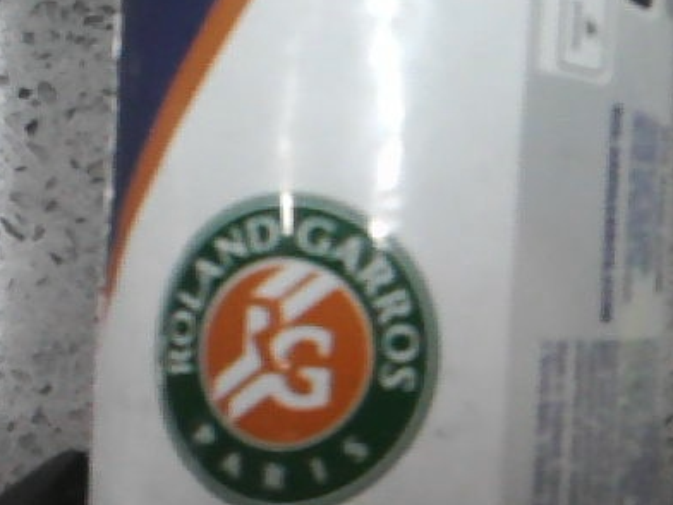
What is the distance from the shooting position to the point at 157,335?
0.239 feet

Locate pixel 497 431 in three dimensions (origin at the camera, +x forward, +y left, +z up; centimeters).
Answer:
(7.0, -1.4, -1.5)

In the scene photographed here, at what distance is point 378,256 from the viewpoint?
2.70 inches

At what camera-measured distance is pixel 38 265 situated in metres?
0.13

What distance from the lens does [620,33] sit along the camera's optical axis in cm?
7.6

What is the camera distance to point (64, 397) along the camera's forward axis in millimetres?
127

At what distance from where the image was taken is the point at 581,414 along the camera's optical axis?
74 mm

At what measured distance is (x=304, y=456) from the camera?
0.226 feet

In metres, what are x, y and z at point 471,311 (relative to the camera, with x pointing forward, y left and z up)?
(0.069, -0.011, -0.005)

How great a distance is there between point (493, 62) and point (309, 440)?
0.04 meters

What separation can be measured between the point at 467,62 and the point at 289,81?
0.048ft

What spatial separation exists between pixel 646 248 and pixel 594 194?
0.035 feet

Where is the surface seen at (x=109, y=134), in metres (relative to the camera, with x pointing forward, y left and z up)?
(0.129, 0.034, 0.017)

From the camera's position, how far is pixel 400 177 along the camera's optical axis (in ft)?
0.22

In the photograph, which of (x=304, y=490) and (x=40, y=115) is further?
(x=40, y=115)

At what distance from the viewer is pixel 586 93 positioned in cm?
7.3

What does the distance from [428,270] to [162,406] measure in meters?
0.03

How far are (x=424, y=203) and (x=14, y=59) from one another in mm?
82

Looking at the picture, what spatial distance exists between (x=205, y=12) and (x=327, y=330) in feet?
0.09

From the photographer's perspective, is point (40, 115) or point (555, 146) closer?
point (555, 146)

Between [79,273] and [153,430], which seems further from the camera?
[79,273]
